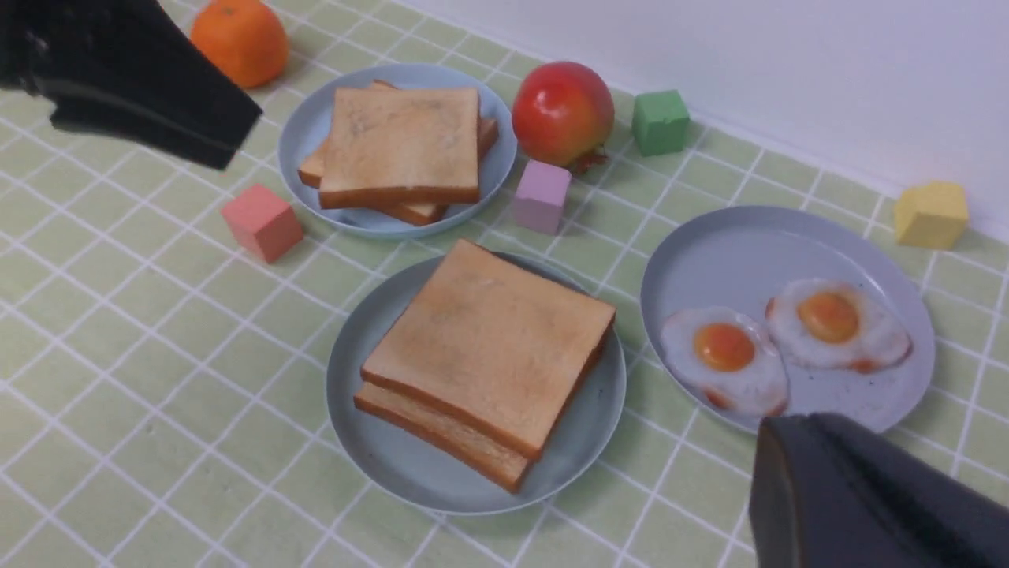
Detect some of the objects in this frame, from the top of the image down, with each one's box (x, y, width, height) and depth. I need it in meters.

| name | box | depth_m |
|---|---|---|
| orange fruit | [190, 0, 99, 89] | 0.588 |
| red pomegranate | [512, 61, 103, 112] | 0.514 |
| light blue plate | [277, 63, 240, 176] | 0.593 |
| toast slice | [298, 80, 201, 146] | 0.546 |
| toast slice | [319, 88, 161, 121] | 0.538 |
| green cube | [631, 90, 59, 66] | 0.556 |
| purple cube | [512, 160, 60, 74] | 0.511 |
| yellow cube | [894, 181, 75, 69] | 0.500 |
| red cube | [221, 184, 82, 79] | 0.498 |
| gray plate | [640, 206, 295, 226] | 0.516 |
| toast slice | [361, 239, 255, 222] | 0.427 |
| gray plate | [326, 252, 301, 263] | 0.427 |
| fried egg | [765, 278, 147, 95] | 0.474 |
| fried egg | [660, 306, 128, 111] | 0.461 |
| toast slice | [354, 382, 179, 112] | 0.409 |

